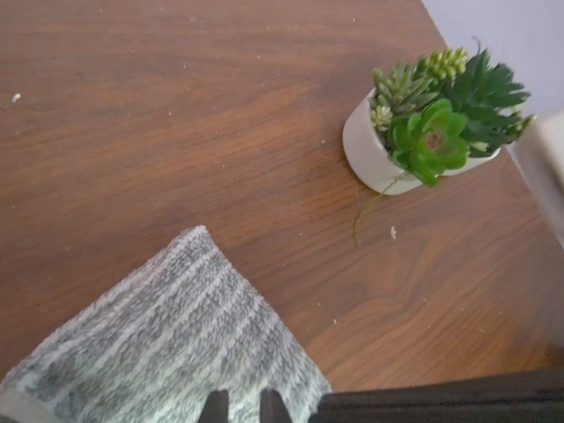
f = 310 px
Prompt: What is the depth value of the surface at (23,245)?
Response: Approximately 15.1 cm.

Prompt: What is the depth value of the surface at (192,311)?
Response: Approximately 15.8 cm.

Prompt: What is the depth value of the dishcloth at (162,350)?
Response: Approximately 14.2 cm.

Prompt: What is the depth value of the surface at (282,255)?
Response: Approximately 23.1 cm.

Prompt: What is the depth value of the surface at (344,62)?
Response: Approximately 34.9 cm.

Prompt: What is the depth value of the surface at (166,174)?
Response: Approximately 20.7 cm.

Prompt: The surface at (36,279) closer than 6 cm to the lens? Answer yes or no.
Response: No.

